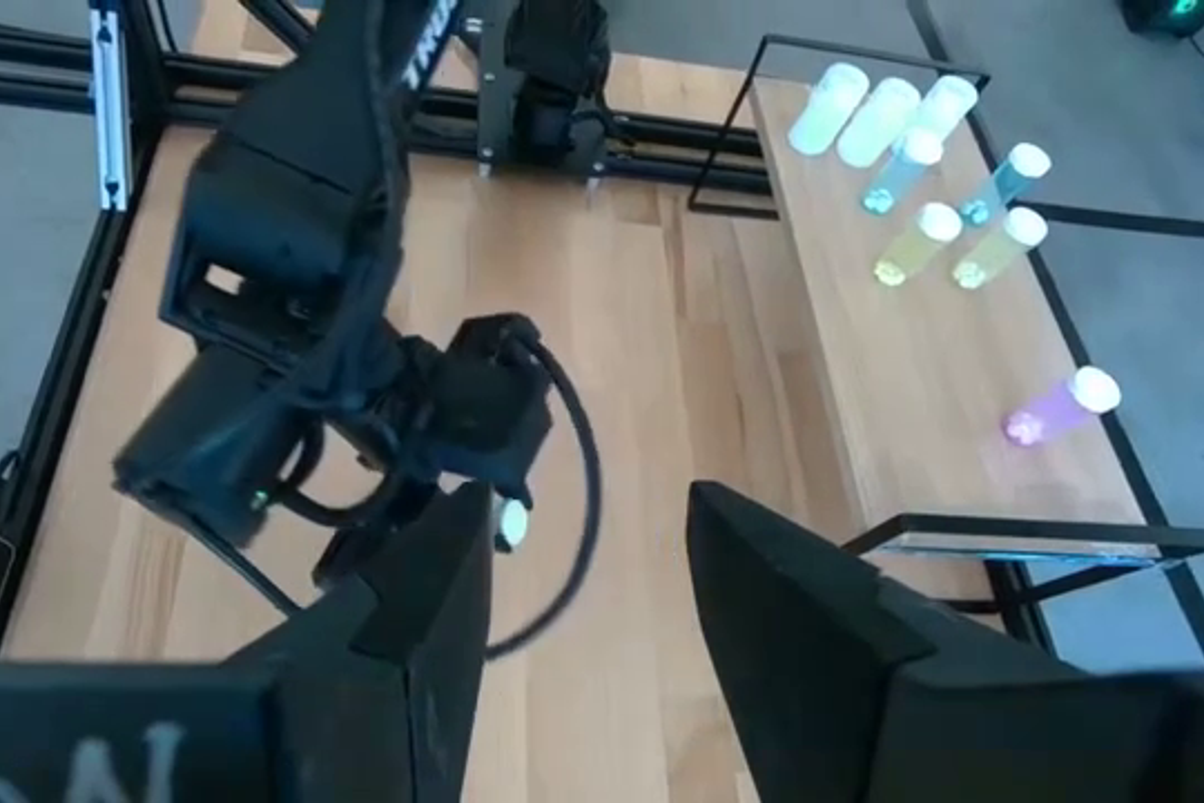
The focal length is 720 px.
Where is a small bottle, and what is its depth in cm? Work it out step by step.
Location: (937, 226)
Edge pixels: (881, 281), (952, 210)
Size in pixels = sqrt((952 - 881)**2 + (281 - 210)**2) = 100 px
Real size ~ 6.4 cm
Depth = focal length * real size / size in pixels = 720 * 6.4 / 100 = 46.1 cm
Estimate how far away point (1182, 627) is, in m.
1.570
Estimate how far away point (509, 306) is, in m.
0.627
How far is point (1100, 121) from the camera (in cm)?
248.1
